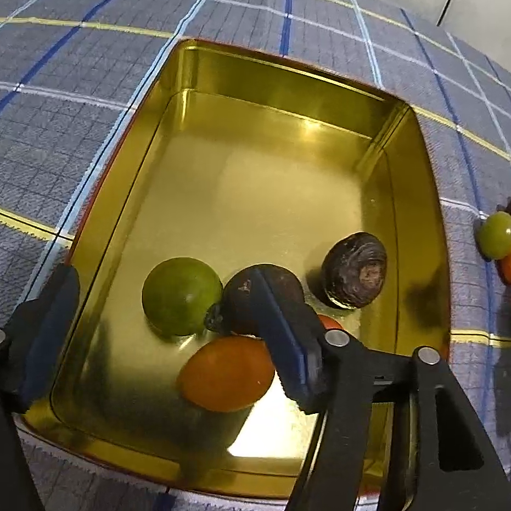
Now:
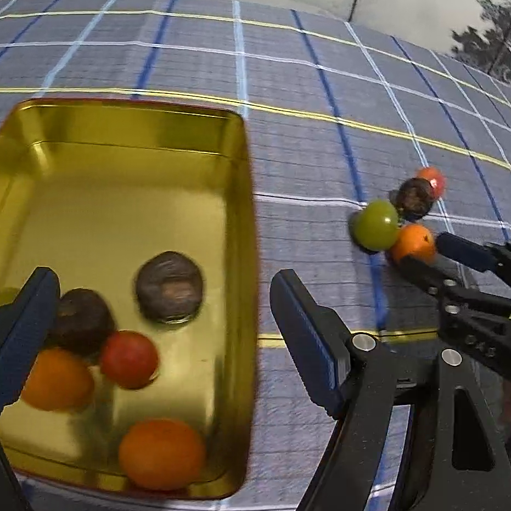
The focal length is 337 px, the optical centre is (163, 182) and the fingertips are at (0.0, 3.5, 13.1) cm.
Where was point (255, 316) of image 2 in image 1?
[441, 309]
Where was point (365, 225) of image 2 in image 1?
[489, 233]
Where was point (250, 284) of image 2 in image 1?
[417, 274]
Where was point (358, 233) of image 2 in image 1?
[482, 240]
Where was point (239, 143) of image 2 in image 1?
[404, 131]
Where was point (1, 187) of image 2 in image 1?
[148, 135]
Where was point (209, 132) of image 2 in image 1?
[363, 114]
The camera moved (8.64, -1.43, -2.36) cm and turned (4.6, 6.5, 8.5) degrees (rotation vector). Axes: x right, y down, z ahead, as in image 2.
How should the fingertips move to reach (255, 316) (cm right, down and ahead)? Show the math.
Same point in image 1: (441, 309)
Lens distortion: too large to triangulate
Depth by eye ~ 14.6 cm
Right of the camera ~ 4.4 cm
Down from the camera ~ 6.3 cm
From the fingertips = (right, down, depth) - fingertips = (4.4, 6.3, 14.6) - (0.0, 3.5, 13.1) = (4.4, 2.8, 1.5) cm
Would the fingertips close on that exact spot? no
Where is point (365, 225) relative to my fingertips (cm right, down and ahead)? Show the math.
Same point in image 1: (489, 233)
Lens distortion: too large to triangulate
Depth by eye ~ 20.5 cm
Right of the camera ~ 14.2 cm
Down from the camera ~ 3.0 cm
From the fingertips = (right, down, depth) - fingertips = (14.2, 3.0, 20.5) - (0.0, 3.5, 13.1) = (14.2, -0.5, 7.4) cm
Would the fingertips close on that exact spot? no
